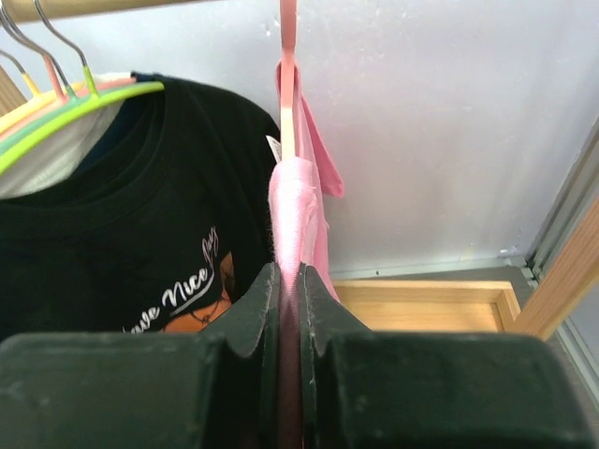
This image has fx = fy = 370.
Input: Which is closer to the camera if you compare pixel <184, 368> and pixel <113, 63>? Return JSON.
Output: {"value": "pixel <184, 368>"}
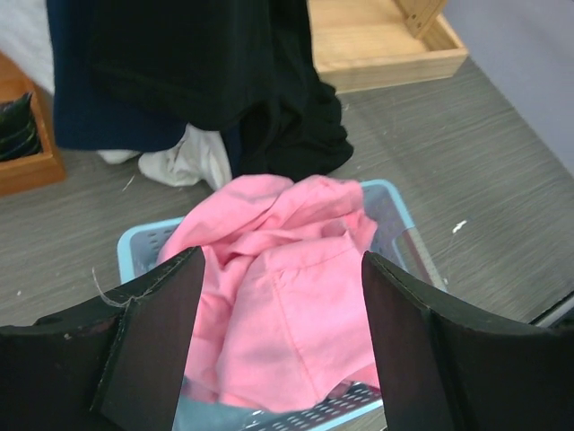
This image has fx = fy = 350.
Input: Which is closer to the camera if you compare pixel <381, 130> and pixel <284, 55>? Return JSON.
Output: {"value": "pixel <284, 55>"}
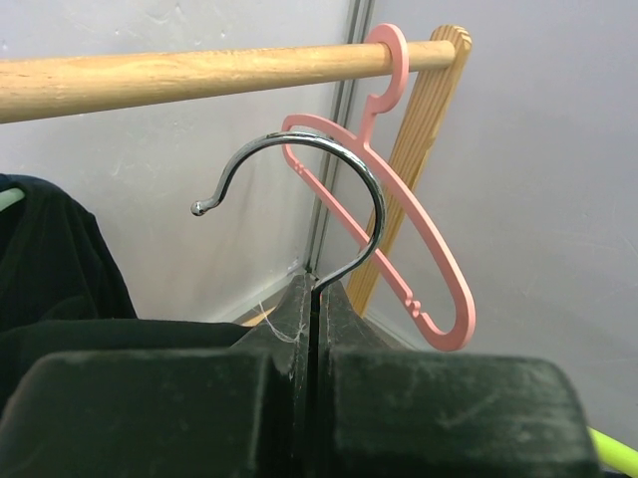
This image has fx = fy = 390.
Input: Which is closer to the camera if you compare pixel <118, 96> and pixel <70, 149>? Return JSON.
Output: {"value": "pixel <118, 96>"}
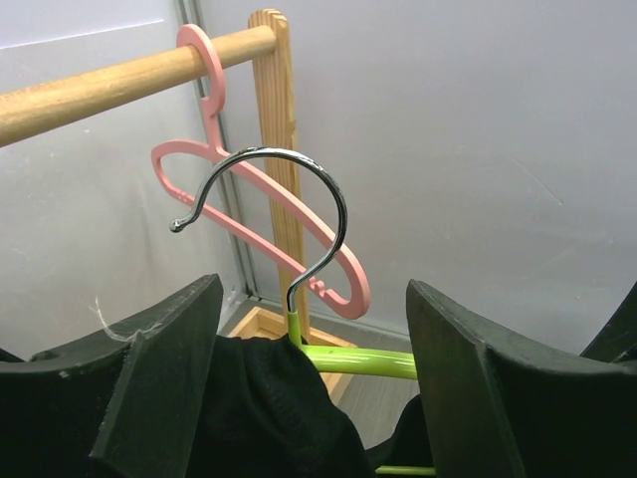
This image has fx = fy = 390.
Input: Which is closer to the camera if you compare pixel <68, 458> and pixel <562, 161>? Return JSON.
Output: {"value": "pixel <68, 458>"}
